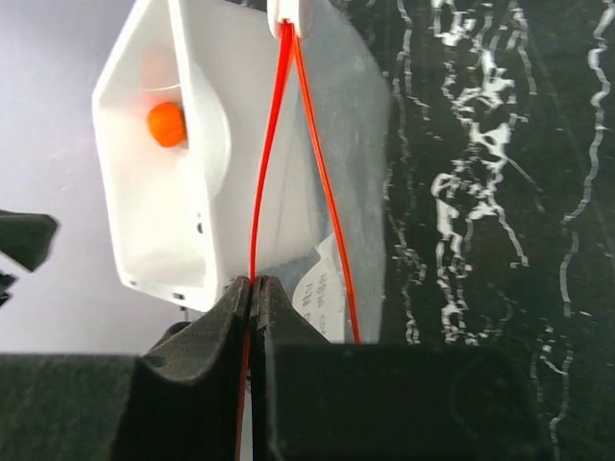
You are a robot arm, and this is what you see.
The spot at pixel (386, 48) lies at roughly thirty-six centimetres from the camera.
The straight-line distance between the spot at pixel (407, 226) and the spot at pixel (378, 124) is nine centimetres.
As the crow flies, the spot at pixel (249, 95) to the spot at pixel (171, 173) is thirty-nine centimetres.
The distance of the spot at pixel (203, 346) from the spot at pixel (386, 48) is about thirty-four centimetres.
